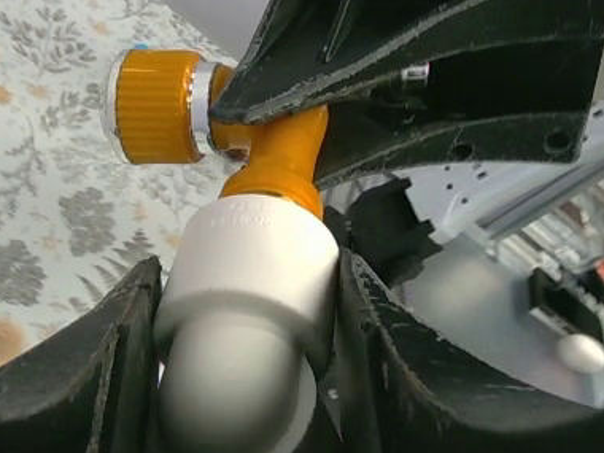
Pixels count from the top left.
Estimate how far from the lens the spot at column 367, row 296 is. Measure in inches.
4.6
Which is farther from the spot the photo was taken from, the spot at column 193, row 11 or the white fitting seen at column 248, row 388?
spot at column 193, row 11
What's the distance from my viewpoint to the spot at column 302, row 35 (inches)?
7.6
